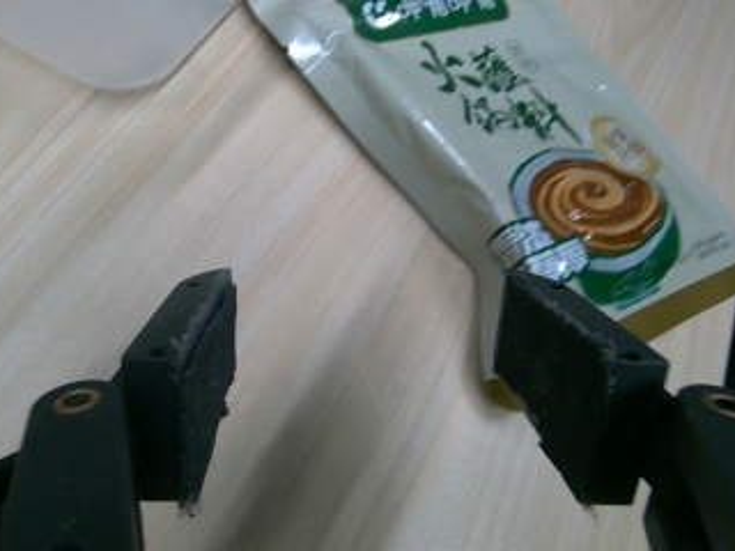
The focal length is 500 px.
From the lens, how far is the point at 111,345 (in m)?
0.13

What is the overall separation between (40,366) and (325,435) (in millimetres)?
76

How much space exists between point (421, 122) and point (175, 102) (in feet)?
0.27

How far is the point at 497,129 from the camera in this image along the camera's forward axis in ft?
0.56

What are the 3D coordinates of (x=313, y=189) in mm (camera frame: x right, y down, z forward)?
(-18, -28, 160)

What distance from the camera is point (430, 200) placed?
16.0cm

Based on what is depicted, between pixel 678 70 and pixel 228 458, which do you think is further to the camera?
pixel 678 70

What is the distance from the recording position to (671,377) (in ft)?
0.54

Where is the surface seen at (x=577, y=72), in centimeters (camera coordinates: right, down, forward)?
(8.4, -8.2, 20.8)

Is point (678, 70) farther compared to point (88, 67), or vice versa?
point (678, 70)

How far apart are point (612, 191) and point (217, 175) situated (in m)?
0.13

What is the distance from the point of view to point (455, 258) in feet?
0.54

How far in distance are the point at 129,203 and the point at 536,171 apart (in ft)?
0.41

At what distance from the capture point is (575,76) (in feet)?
0.68

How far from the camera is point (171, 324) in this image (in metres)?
0.07

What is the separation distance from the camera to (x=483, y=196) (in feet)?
0.48

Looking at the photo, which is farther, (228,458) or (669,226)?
(669,226)

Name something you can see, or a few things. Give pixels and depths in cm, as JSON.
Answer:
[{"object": "pouch", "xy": [527, 148], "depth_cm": 16.9}, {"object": "bin", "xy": [95, 35], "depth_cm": 15.9}]
